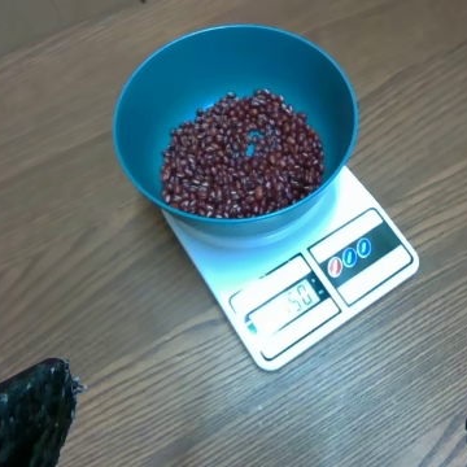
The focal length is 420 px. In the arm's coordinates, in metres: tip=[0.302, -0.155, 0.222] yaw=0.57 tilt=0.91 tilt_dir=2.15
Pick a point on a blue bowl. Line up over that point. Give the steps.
Blue bowl: pixel (241, 59)
Where the gripper would land: (278, 422)
Gap right in the image ~ -0.032 m
Gap up in the image ~ 0.267 m
Image right, in the arm's axes = (cos(yaw), sin(yaw)) = (cos(0.57), sin(0.57)) = (0.842, 0.540)
Image up, in the arm's axes = (-sin(yaw), cos(yaw)) = (-0.540, 0.842)
Move = gap right * image right + gap up * image up = -0.032 * (0.842, 0.540) + 0.267 * (-0.540, 0.842) = (-0.171, 0.208) m
Target = tip + move = (0.302, -0.155) + (-0.171, 0.208) = (0.131, 0.053) m
Length of the move = sqrt((-0.171)**2 + 0.208**2) = 0.269 m
Lined up before the move (within 0.02 m)? 0.269 >= 0.02, so no
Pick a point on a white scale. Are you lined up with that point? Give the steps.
White scale: pixel (296, 278)
Where the gripper would land: (278, 422)
Gap right in the image ~ 0.013 m
Gap up in the image ~ 0.102 m
Image right, in the arm's axes = (cos(yaw), sin(yaw)) = (cos(0.57), sin(0.57)) = (0.842, 0.540)
Image up, in the arm's axes = (-sin(yaw), cos(yaw)) = (-0.540, 0.842)
Move = gap right * image right + gap up * image up = 0.013 * (0.842, 0.540) + 0.102 * (-0.540, 0.842) = (-0.044, 0.093) m
Target = tip + move = (0.302, -0.155) + (-0.044, 0.093) = (0.258, -0.062) m
Length of the move = sqrt((-0.044)**2 + 0.093**2) = 0.103 m
Lined up (within 0.02 m)? 0.103 >= 0.02, so no
